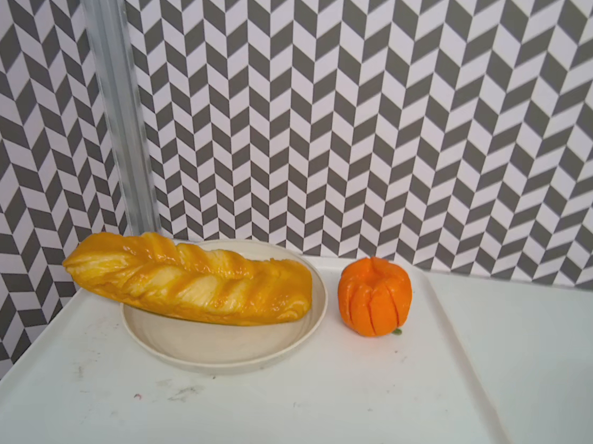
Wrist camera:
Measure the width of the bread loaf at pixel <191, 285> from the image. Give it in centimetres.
7.5 centimetres
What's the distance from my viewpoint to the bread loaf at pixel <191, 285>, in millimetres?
322 millimetres
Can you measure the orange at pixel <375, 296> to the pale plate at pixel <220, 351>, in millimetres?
147 millimetres
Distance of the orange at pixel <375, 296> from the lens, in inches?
12.7 inches
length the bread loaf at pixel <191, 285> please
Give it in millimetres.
230 millimetres
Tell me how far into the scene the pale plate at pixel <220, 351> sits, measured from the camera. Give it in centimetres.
32.0 centimetres
